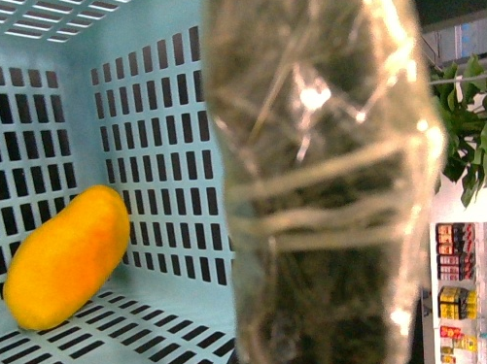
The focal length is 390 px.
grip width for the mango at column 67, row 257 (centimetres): 6.6
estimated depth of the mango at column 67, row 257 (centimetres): 28.1
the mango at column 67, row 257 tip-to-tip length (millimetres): 109
